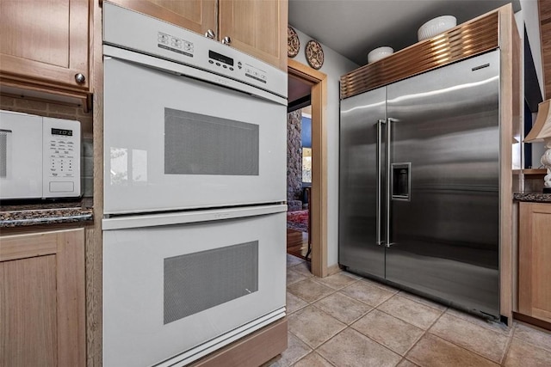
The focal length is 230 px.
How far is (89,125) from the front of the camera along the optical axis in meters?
1.19

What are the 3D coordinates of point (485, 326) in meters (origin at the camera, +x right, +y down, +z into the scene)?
(1.39, 0.94, 1.55)

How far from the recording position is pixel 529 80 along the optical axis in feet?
9.61

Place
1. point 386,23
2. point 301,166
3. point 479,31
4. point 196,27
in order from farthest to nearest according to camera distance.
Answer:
point 301,166 > point 386,23 > point 479,31 > point 196,27

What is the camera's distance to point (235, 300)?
102 cm

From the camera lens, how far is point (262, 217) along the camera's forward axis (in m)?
1.10

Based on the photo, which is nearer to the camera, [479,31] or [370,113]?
[479,31]

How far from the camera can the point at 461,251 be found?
1.69 meters

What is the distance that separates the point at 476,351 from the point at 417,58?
2.05 meters

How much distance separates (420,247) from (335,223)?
82cm

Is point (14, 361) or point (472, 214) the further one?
point (472, 214)

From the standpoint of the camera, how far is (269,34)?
116 cm

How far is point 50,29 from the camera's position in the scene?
77cm

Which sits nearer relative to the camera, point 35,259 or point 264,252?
point 35,259

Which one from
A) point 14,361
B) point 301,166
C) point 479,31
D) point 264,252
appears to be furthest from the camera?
point 301,166

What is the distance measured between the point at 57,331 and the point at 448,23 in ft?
9.15

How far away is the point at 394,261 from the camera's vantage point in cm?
204

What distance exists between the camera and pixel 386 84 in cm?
207

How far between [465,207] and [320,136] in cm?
131

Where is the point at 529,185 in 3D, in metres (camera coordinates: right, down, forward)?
(2.18, 0.01, 2.01)

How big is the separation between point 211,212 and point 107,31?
0.68m

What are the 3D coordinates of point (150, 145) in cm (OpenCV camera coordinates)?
(-42, -13, 79)

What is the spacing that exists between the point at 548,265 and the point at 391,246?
914 mm
